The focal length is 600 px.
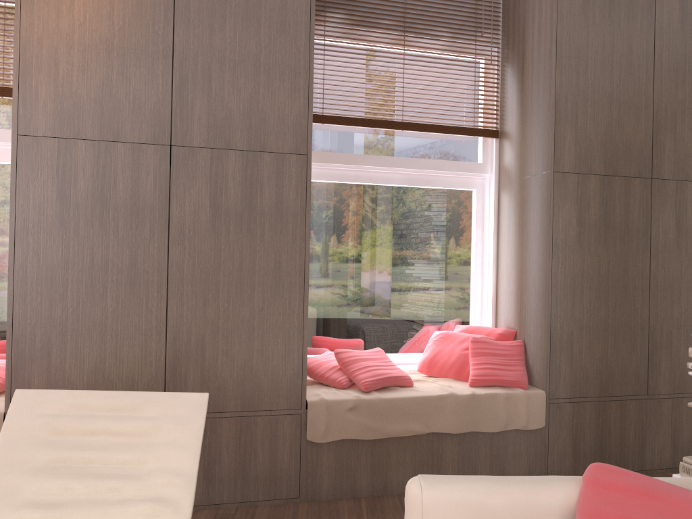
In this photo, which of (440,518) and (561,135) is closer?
(440,518)

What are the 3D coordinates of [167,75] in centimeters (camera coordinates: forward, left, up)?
(293, 87, 90)

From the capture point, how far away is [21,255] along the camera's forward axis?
277cm

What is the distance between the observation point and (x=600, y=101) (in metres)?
3.56

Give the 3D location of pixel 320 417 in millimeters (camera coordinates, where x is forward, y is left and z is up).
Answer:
(3102, 131, -820)

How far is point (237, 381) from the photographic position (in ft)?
9.89

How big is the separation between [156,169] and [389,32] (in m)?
1.84

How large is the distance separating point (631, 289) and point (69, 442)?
3.12m

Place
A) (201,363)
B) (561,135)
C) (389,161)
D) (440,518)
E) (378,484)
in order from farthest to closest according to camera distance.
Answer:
(389,161), (561,135), (378,484), (201,363), (440,518)

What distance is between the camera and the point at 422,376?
3.77 meters

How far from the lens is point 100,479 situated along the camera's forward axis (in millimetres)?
2023

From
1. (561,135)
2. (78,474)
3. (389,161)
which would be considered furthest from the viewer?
(389,161)

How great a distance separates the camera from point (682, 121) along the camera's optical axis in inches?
146

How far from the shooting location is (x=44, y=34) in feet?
9.15

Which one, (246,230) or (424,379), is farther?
(424,379)

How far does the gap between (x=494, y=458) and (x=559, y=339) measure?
0.78 metres

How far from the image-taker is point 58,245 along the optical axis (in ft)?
9.21

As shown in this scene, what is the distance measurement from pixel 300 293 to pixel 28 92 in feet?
5.22

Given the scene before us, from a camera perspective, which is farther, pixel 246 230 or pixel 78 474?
pixel 246 230

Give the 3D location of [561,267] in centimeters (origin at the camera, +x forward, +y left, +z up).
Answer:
(349, -125, -5)

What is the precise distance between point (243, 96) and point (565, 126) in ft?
6.11

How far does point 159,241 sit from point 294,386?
3.27 ft

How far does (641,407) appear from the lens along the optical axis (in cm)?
363
